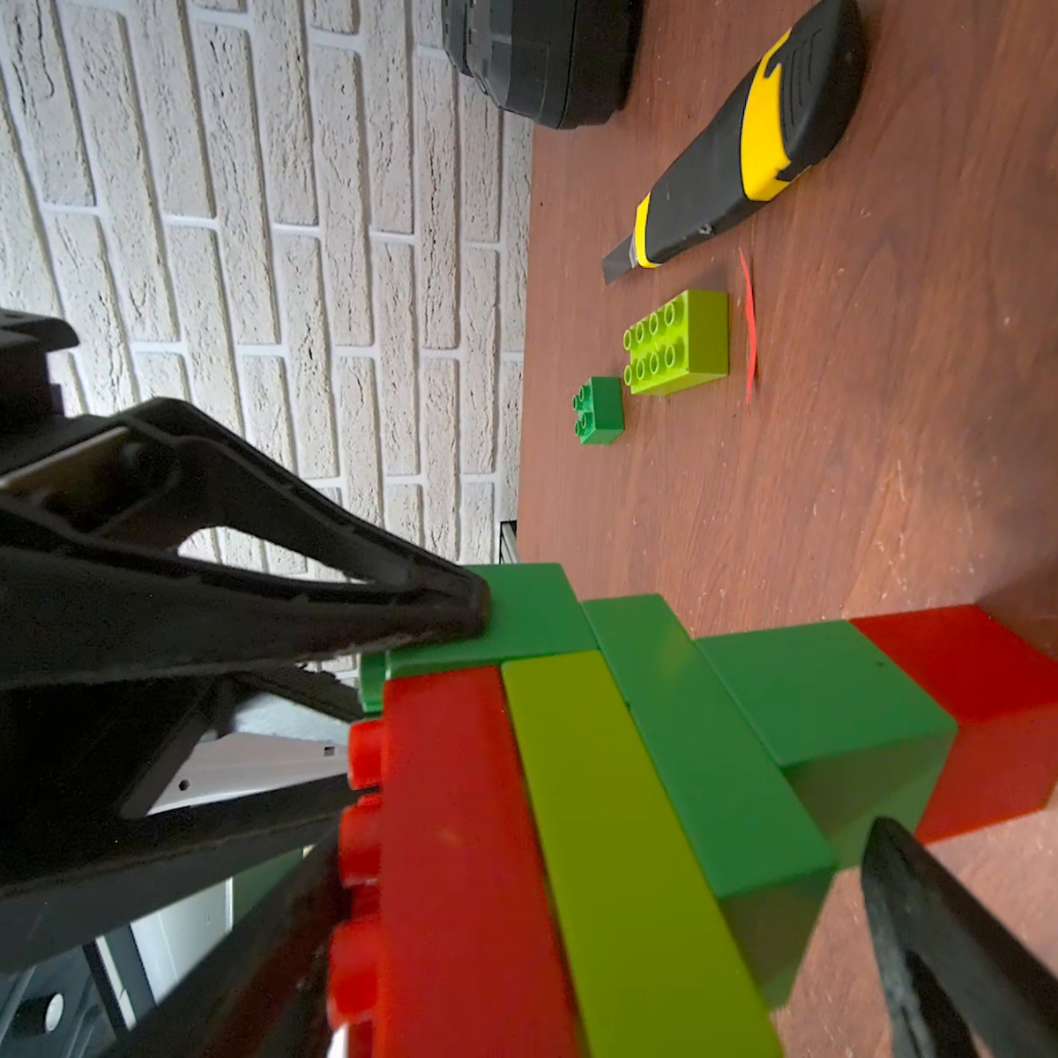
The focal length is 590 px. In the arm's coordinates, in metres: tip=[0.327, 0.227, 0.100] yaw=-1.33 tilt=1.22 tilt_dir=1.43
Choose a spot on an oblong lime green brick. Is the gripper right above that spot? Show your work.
Oblong lime green brick: pixel (666, 997)
Going straight down, the gripper lands at: (1022, 752)
Error right in the image ≈ 0.034 m (measured parallel to the ground, though from here the point appears left of the landing spot)
Error up in the image ≈ 0.009 m (measured parallel to the ground, though from here the point appears below the landing spot)
Image right, in the arm's axes = (cos(yaw), sin(yaw)) = (cos(-1.33), sin(-1.33)) = (0.238, -0.971)
Image up, in the arm's axes = (-sin(yaw), cos(yaw)) = (0.971, 0.238)
Move = error right * image right + error up * image up = 0.034 * (0.238, -0.971) + 0.009 * (0.971, 0.238) = (0.017, -0.031) m
New position = tip + move = (0.327, 0.227) + (0.017, -0.031) = (0.344, 0.196) m
Distance to move = sqrt(0.017^2 + (-0.031)^2) = 0.035 m
Lined up (within 0.02 m)? 0.035 >= 0.02, so no
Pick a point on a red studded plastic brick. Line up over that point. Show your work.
Red studded plastic brick: pixel (1019, 703)
Going straight down, the gripper lands at: (1022, 752)
Error right in the image ≈ 0.012 m
Error up in the image ≈ 0.018 m
Image right, in the arm's axes = (cos(yaw), sin(yaw)) = (cos(-1.33), sin(-1.33)) = (0.238, -0.971)
Image up, in the arm's axes = (-sin(yaw), cos(yaw)) = (0.971, 0.238)
Move = error right * image right + error up * image up = 0.012 * (0.238, -0.971) + 0.018 * (0.971, 0.238) = (0.020, -0.007) m
New position = tip + move = (0.327, 0.227) + (0.020, -0.007) = (0.347, 0.220) m
Distance to move = sqrt(0.020^2 + (-0.007)^2) = 0.021 m
Lined up to begin with (within 0.02 m)? 0.021 >= 0.02, so no
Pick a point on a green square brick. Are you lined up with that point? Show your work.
Green square brick: pixel (854, 733)
Going straight down, the gripper lands at: (1022, 752)
Error right in the image ≈ 0.010 m (measured parallel to the ground, though from here the point appears left of the landing spot)
Error up in the image ≈ 0.017 m
Image right, in the arm's axes = (cos(yaw), sin(yaw)) = (cos(-1.33), sin(-1.33)) = (0.238, -0.971)
Image up, in the arm's axes = (-sin(yaw), cos(yaw)) = (0.971, 0.238)
Move = error right * image right + error up * image up = 0.010 * (0.238, -0.971) + 0.017 * (0.971, 0.238) = (0.019, -0.006) m
New position = tip + move = (0.327, 0.227) + (0.019, -0.006) = (0.346, 0.221) m
Distance to move = sqrt(0.019^2 + (-0.006)^2) = 0.01992 m
Lined up (within 0.02 m)? 0.01992 < 0.02, so yes
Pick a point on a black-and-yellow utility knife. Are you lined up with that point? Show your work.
Black-and-yellow utility knife: pixel (778, 126)
Going straight down, the gripper lands at: (1022, 752)
Error right in the image ≈ -0.073 m
Error up in the image ≈ 0.150 m
Image right, in the arm's axes = (cos(yaw), sin(yaw)) = (cos(-1.33), sin(-1.33)) = (0.238, -0.971)
Image up, in the arm's axes = (-sin(yaw), cos(yaw)) = (0.971, 0.238)
Move = error right * image right + error up * image up = -0.073 * (0.238, -0.971) + 0.150 * (0.971, 0.238) = (0.128, 0.107) m
New position = tip + move = (0.327, 0.227) + (0.128, 0.107) = (0.455, 0.334) m
Distance to move = sqrt(0.128^2 + 0.107^2) = 0.167 m
Lined up (within 0.02 m)? 0.167 >= 0.02, so no
